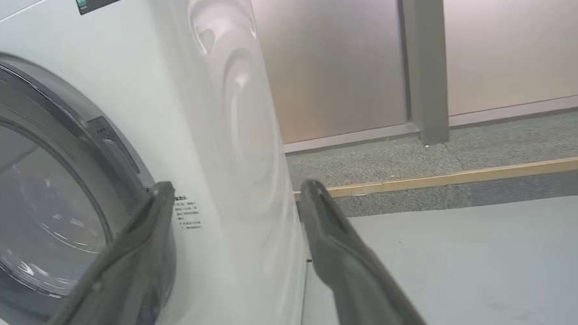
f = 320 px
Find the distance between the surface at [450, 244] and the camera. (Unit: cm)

The camera is 93.6 cm from the surface at [450, 244].

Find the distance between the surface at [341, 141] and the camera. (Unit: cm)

The camera is 130.7 cm from the surface at [341, 141].

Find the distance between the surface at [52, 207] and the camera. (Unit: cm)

The camera is 47.5 cm from the surface at [52, 207].

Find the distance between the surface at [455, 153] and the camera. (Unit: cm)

The camera is 115.5 cm from the surface at [455, 153].

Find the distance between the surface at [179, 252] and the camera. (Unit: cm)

The camera is 40.5 cm from the surface at [179, 252].

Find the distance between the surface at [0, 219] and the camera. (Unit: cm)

The camera is 47.9 cm from the surface at [0, 219].

